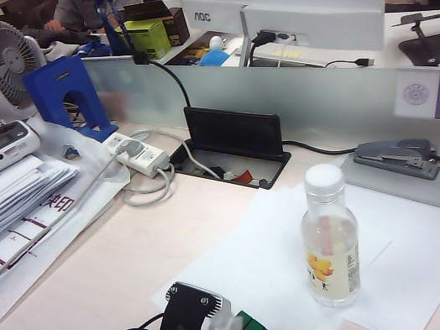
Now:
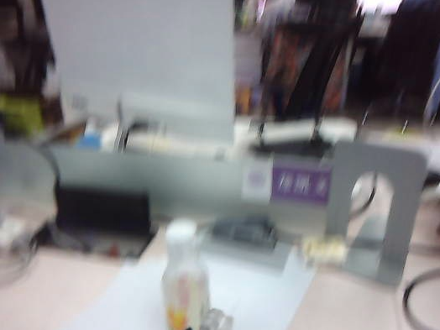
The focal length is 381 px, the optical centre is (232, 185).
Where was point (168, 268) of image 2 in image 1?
[309, 211]
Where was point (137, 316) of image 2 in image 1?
[274, 249]
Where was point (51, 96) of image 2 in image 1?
[175, 12]
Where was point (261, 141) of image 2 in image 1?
[420, 38]
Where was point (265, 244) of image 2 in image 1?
[424, 174]
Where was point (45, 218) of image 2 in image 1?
[180, 143]
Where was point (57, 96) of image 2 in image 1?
[181, 12]
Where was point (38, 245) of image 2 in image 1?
[175, 169]
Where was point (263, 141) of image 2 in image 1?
[422, 37]
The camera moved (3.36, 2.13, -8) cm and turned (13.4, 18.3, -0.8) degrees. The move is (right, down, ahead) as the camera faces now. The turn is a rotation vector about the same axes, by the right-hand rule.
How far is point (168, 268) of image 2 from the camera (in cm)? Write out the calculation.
In image 1: (309, 211)
Lens distortion: small
Without the rotation = (309, 211) rotated by (-13.4, -18.3, 0.8) degrees = (185, 304)
Parallax in y = 304 - 268 = 36 px
Pixels from centre = 304 - 185 = 119 px
Depth = (focal length * move down - pixels from centre * move ahead) / parallax = (381 * 2.13 - 119 * (-8)) / 36 = (811.53 - (-952)) / 36 = 1763.53 / 36 = 49.0 cm
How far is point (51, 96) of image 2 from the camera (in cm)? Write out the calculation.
In image 1: (175, 12)
Lens distortion: small
Without the rotation = (175, 12) rotated by (-13.4, -18.3, 0.8) degrees = (51, 98)
Parallax in y = 98 - 96 = 2 px, too small to triangulate
Depth ≈ 115.6 cm
